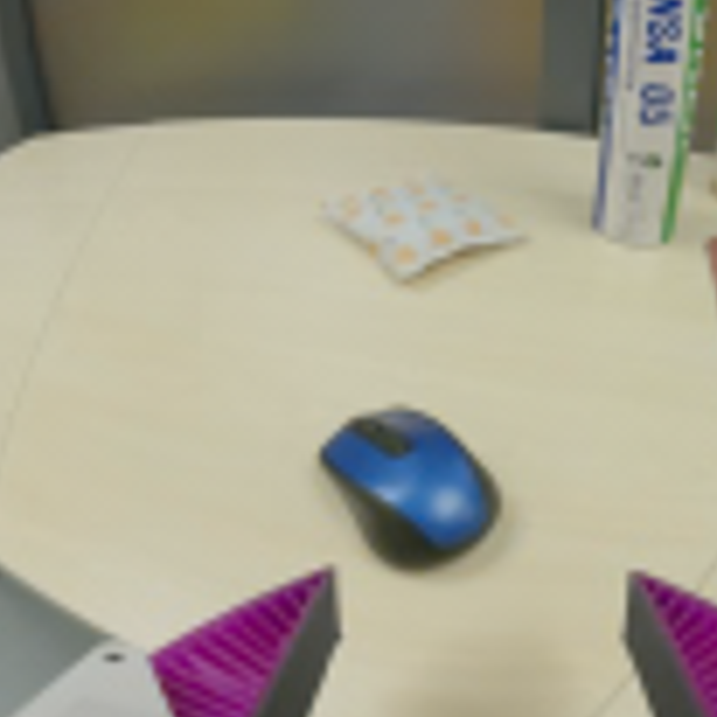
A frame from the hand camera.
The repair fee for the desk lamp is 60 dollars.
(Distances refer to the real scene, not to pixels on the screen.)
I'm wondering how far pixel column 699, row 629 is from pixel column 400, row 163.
about 52.4 centimeters
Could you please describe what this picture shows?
A gripper with purple ridged pads is held over a pale table with a blue and black computer mouse, a white packet with orange spots, and an upright white tube with blue and green markings.
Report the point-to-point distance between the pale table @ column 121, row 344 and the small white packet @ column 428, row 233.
about 22.9 centimeters
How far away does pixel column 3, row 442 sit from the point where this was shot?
about 35.0 centimeters
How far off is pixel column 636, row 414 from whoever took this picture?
about 30.0 centimeters
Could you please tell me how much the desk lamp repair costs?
The desk lamp repair costs 60 dollars.
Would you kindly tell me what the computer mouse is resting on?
The computer mouse is on the pale table.
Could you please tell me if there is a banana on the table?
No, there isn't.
